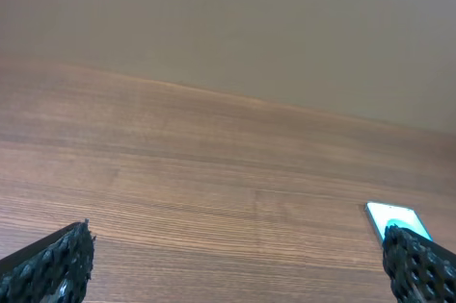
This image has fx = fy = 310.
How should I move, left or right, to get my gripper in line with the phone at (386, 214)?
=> right
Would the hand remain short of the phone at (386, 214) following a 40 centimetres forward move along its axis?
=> nope
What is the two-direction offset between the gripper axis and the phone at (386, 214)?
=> 17.9 centimetres to the right, then 19.7 centimetres down
